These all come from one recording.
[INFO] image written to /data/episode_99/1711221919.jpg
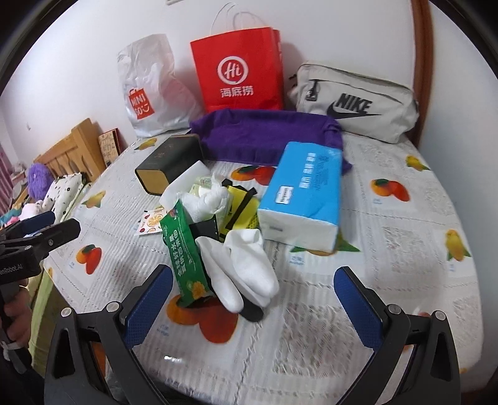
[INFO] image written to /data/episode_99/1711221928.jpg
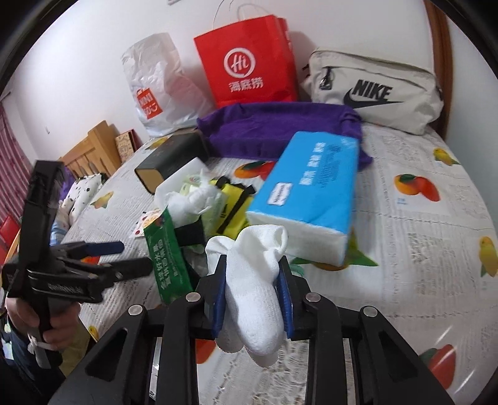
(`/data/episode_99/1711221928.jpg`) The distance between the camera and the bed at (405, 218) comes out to 17.7 centimetres.
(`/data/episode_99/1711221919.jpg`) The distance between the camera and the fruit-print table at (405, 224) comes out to 22.3 centimetres.
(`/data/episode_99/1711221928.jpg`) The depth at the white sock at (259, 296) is 7.9 centimetres.
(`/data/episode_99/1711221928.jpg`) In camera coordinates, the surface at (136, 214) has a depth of 29.5 centimetres.
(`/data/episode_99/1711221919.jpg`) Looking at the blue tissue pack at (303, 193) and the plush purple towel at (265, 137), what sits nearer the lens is the blue tissue pack.
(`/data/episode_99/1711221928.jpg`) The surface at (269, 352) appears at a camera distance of 6.5 centimetres.
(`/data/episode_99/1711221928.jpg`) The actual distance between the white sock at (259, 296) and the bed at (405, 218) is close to 20.6 centimetres.
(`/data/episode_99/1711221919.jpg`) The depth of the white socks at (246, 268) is 16.7 centimetres.
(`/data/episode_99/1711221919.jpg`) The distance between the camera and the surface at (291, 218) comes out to 19.4 centimetres.
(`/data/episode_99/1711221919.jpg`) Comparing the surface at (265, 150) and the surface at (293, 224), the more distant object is the surface at (265, 150).
